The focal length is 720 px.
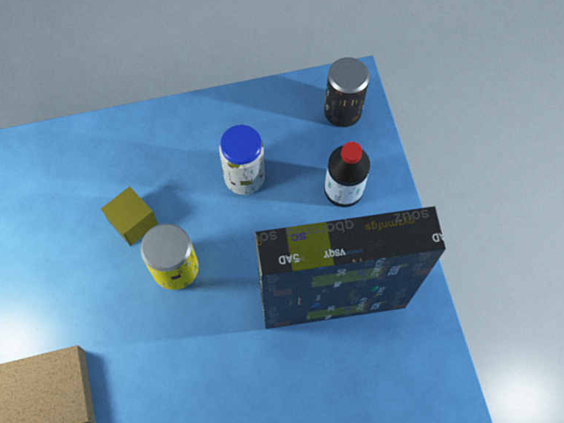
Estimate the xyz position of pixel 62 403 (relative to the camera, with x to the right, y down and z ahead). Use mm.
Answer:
(-314, 275, 1026)

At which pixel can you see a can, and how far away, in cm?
(345, 91), 112.8 cm

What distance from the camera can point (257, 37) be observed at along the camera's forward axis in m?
2.192

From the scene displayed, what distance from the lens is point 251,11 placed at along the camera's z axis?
2.227 m

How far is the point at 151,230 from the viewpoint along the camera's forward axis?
1.052m

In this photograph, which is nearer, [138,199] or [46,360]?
[46,360]

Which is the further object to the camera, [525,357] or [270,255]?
[525,357]

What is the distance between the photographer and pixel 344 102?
115.7 centimetres

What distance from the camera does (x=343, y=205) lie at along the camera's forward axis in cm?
117.8

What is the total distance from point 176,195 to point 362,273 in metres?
0.418

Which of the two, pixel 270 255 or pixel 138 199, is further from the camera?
pixel 138 199

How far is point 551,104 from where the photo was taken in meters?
2.112

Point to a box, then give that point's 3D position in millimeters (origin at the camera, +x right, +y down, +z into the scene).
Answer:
(345, 265), at (76, 65, 852)

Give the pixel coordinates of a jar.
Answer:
(243, 159)

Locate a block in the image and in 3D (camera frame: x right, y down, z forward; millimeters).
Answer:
(129, 215), at (-237, 7, 1116)

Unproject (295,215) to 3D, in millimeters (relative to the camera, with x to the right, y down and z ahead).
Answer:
(23, 6, 1180)

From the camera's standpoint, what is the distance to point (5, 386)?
1.035 m

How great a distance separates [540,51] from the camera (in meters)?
2.178

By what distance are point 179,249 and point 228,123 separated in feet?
0.958

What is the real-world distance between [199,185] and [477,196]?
105.5cm

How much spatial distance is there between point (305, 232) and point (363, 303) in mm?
239
